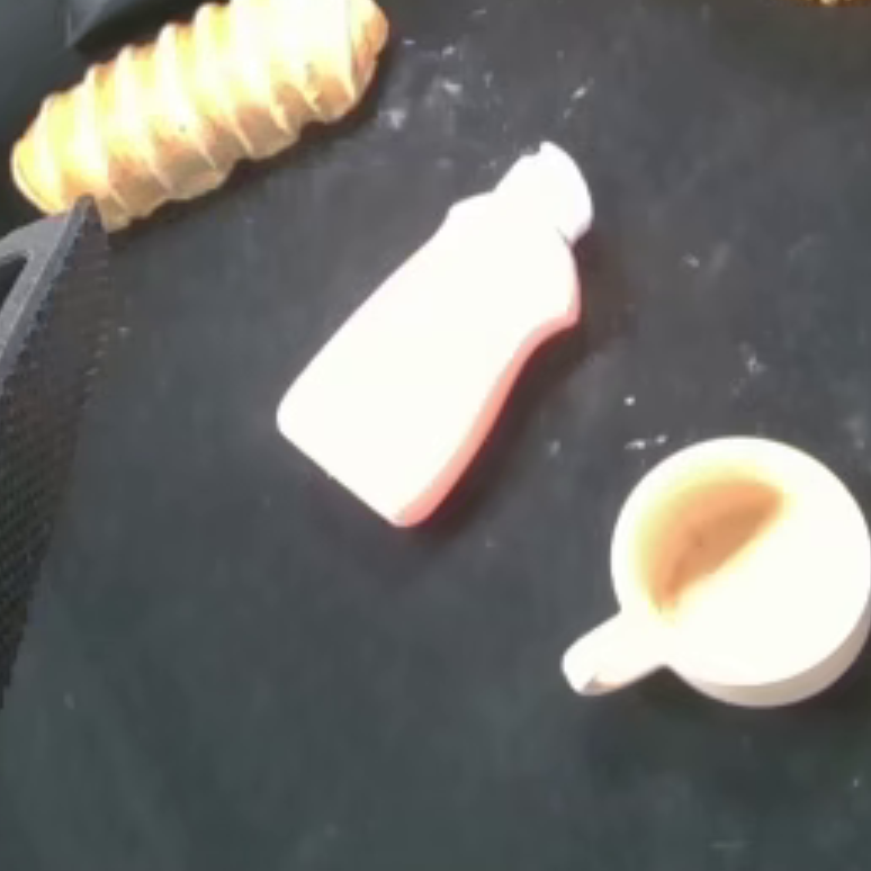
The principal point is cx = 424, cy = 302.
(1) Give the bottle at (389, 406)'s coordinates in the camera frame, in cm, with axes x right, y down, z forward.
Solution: (-1.0, 2.9, 30.3)
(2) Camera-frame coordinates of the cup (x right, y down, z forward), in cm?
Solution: (7.9, 6.1, 27.1)
